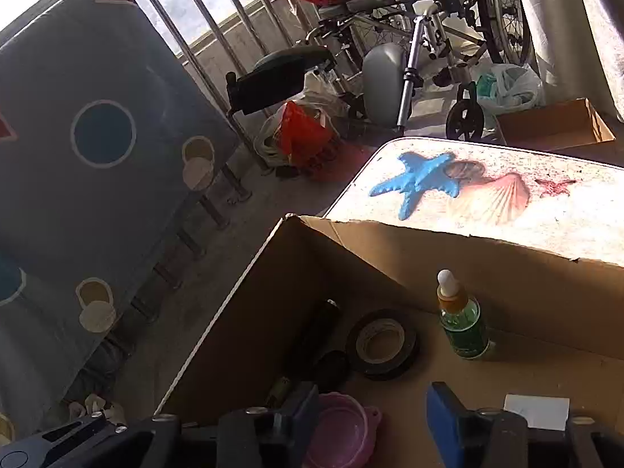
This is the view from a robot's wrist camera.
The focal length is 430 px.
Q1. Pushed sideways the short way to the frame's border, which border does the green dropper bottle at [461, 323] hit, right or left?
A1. Right.

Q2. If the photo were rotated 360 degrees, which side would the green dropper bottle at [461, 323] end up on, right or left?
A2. Right.

